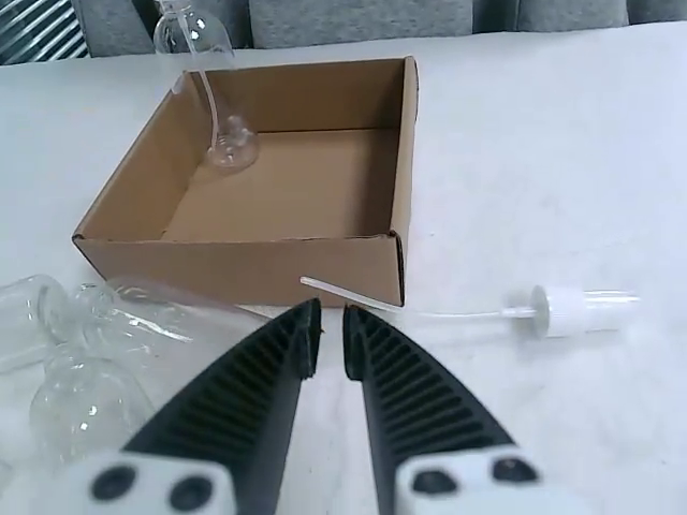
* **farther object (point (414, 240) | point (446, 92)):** point (446, 92)
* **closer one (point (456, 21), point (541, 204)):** point (541, 204)
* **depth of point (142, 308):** 248 mm
